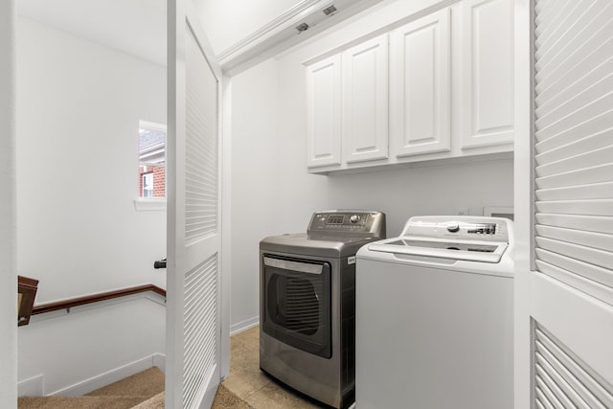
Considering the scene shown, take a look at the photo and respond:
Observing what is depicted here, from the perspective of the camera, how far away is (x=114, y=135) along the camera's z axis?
103 inches

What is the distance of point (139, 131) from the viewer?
113 inches

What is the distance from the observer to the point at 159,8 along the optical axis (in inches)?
83.9

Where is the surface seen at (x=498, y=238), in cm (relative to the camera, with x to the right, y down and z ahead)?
(97, 17, 143)

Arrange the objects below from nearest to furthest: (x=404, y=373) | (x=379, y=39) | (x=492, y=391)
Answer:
(x=492, y=391), (x=404, y=373), (x=379, y=39)

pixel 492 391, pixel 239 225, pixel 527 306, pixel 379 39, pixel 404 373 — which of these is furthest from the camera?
pixel 239 225

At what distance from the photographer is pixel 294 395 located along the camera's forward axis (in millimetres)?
1690

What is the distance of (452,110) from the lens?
163 centimetres

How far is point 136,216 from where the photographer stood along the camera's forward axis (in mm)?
2762

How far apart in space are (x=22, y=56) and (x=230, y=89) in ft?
5.54

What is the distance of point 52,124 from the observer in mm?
2250

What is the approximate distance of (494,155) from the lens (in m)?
1.61

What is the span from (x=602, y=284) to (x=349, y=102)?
5.98 ft

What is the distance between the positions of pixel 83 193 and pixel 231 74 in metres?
1.73

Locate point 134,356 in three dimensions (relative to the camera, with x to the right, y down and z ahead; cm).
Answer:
(-165, 146, 272)

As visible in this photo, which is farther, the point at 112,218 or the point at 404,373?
the point at 112,218

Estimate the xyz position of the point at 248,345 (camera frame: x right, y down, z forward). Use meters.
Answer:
(-0.47, 1.13, 2.29)

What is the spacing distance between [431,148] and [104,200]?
2708 millimetres

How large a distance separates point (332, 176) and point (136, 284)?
7.13ft

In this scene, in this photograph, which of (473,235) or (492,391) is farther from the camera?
(473,235)

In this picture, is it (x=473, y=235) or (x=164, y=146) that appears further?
(x=164, y=146)

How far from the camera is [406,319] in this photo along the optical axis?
1.25 m

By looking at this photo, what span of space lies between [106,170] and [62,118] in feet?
1.64
